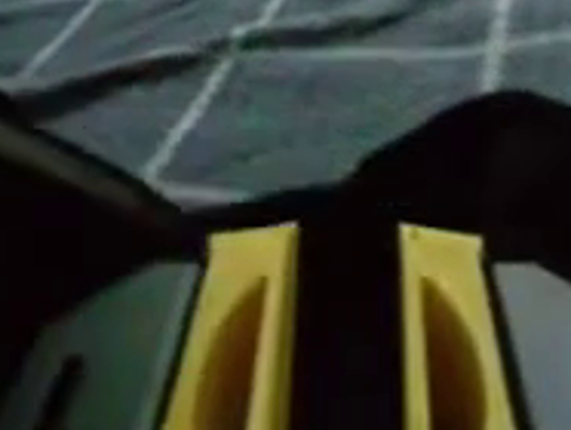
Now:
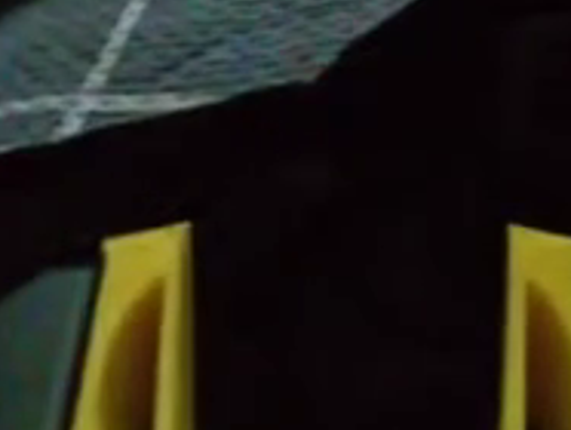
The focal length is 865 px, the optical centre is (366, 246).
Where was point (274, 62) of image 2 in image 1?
[308, 169]
